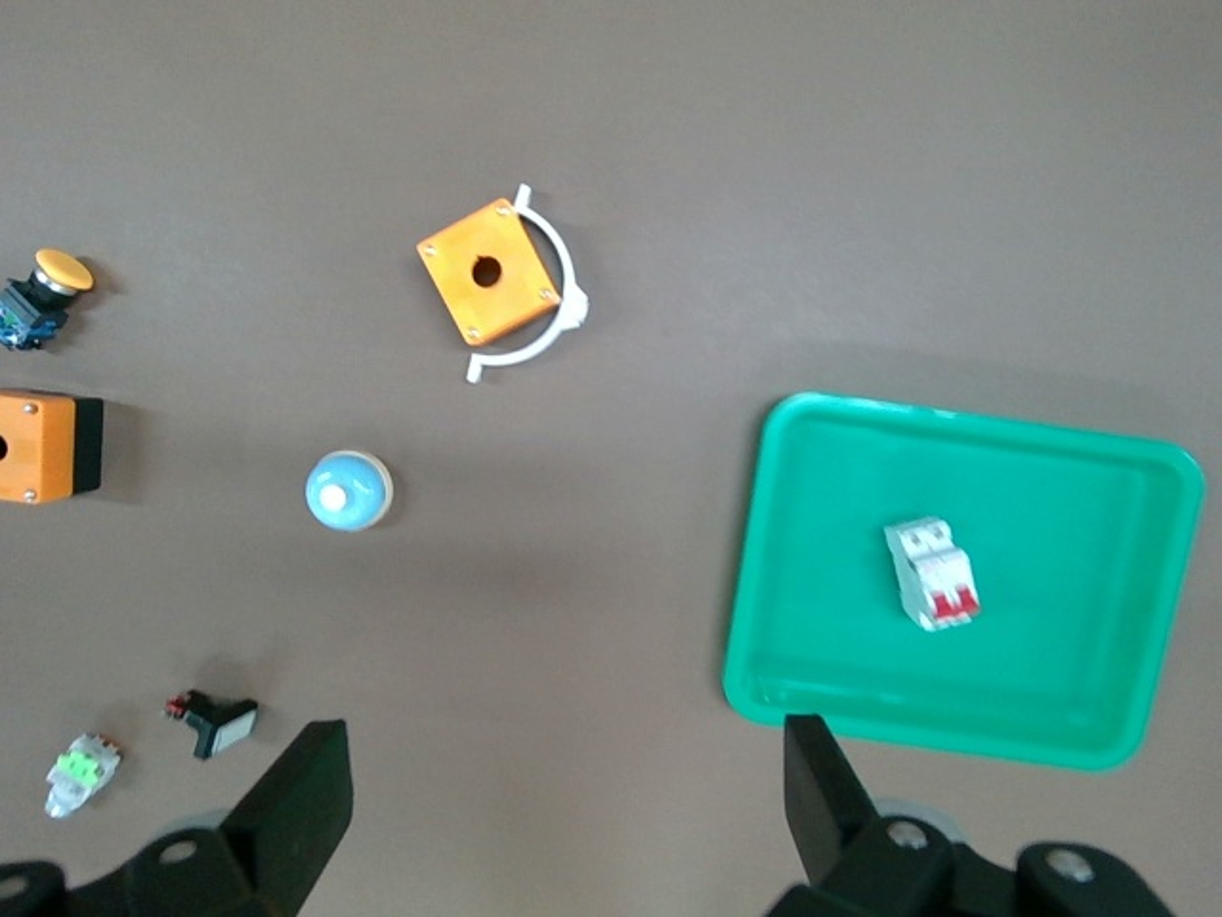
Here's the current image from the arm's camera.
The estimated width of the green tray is 33.0cm.
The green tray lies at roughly 57.8cm from the camera.
